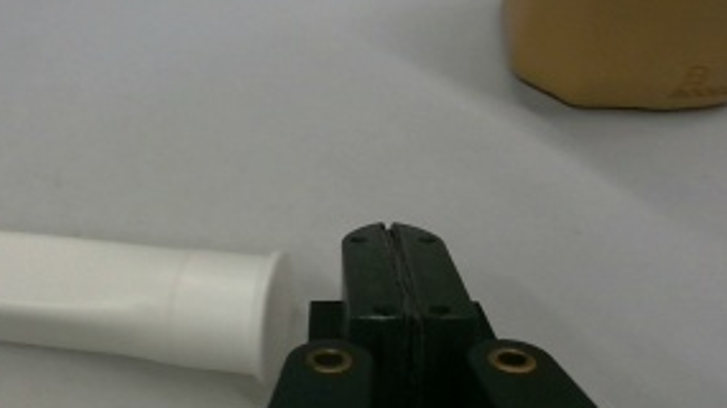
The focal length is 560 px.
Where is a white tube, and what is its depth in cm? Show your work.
Position in the image: (67, 294)
Opposite edges: (61, 346), (77, 238)
Span in the image = sqrt((77 - 61)^2 + (346 - 238)^2) = 109 px
Physical span ≈ 2.3 cm
Depth = focal length * physical span / span in the image = 560 * 2.3 / 109 = 11.8 cm
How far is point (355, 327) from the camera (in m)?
0.075
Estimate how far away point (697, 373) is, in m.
0.116
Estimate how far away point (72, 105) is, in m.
0.166
